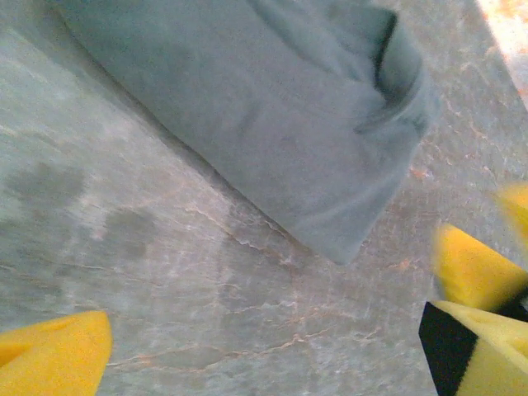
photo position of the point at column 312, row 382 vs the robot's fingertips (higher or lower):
Lower.
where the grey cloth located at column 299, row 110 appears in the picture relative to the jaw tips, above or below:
Above.
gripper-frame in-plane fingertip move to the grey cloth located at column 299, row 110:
Right 2.3 centimetres, up 3.1 centimetres.
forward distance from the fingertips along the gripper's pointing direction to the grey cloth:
14.9 centimetres.
